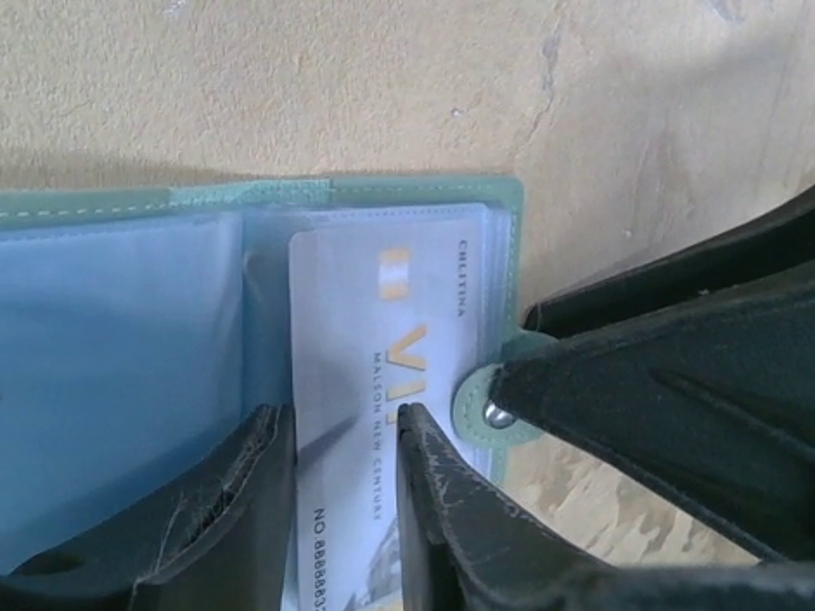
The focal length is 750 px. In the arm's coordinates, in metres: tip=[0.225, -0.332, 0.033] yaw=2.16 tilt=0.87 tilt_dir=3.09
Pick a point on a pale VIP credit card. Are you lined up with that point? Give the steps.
Pale VIP credit card: pixel (390, 298)
Where the gripper would land if lowered straight down: (322, 410)
Error right in the picture ≈ 0.016 m
Error up in the picture ≈ 0.022 m
Picture right, in the arm's axes = (cos(yaw), sin(yaw)) = (cos(2.16), sin(2.16)) = (-0.556, 0.831)
Picture up, in the arm's axes = (-sin(yaw), cos(yaw)) = (-0.831, -0.556)
Move = error right · picture right + error up · picture up = 0.016 · (-0.556, 0.831) + 0.022 · (-0.831, -0.556) = (-0.027, 0.001) m
Goal = tip + move = (0.225, -0.332) + (-0.027, 0.001) = (0.198, -0.331) m
Length of the move = √((-0.027)² + 0.001²) = 0.027 m
Lined up (within 0.02 m)? 0.027 ≥ 0.02, so no
